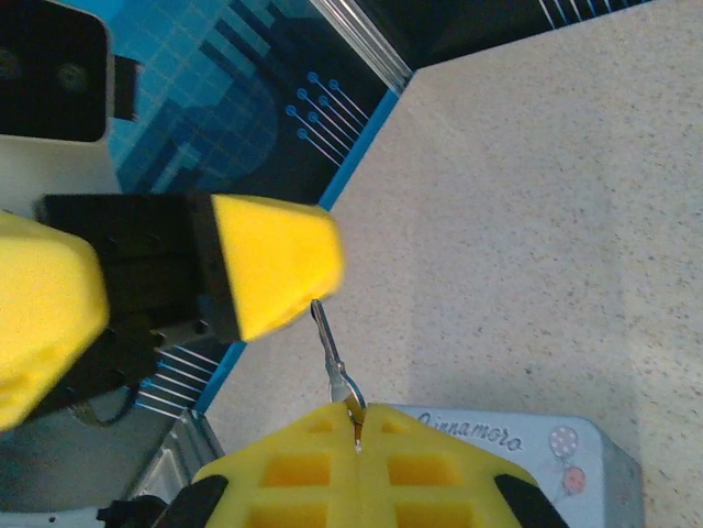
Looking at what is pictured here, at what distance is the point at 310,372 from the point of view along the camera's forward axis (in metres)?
0.551

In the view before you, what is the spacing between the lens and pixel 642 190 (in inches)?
14.08

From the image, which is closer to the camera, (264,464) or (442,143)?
(264,464)

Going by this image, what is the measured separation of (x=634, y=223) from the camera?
0.349 metres

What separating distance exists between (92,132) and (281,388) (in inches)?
18.80

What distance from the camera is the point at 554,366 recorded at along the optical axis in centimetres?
33.6

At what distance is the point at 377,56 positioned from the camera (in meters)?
0.803

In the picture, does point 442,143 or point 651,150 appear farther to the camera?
point 442,143

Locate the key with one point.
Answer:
(332, 350)

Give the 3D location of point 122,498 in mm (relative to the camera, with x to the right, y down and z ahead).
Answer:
(-389, 388, 717)

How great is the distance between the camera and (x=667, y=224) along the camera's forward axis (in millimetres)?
329

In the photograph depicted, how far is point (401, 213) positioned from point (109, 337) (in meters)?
0.478

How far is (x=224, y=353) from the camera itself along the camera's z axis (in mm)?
770

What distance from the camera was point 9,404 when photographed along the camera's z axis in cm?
8.5

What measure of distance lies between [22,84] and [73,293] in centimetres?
10.2

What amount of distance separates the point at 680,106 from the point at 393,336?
34.2cm

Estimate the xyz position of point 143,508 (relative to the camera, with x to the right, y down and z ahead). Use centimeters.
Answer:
(-20.5, 23.4, 41.5)
